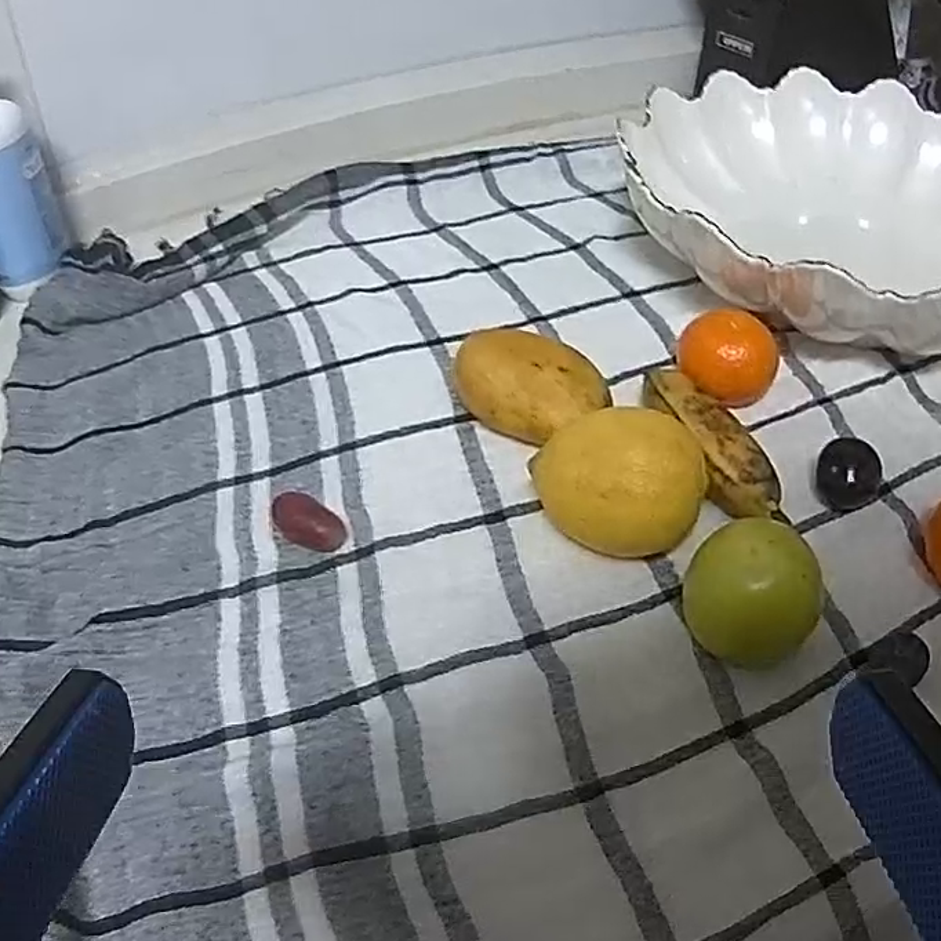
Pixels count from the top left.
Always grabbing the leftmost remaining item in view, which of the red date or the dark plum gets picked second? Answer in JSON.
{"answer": "the dark plum"}
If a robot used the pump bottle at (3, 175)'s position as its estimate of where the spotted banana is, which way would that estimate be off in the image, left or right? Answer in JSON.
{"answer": "left"}
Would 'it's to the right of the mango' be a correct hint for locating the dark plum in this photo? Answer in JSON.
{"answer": "yes"}
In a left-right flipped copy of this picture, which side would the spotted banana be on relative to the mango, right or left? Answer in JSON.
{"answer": "left"}
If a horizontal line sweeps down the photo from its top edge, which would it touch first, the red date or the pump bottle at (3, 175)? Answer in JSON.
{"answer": "the pump bottle"}
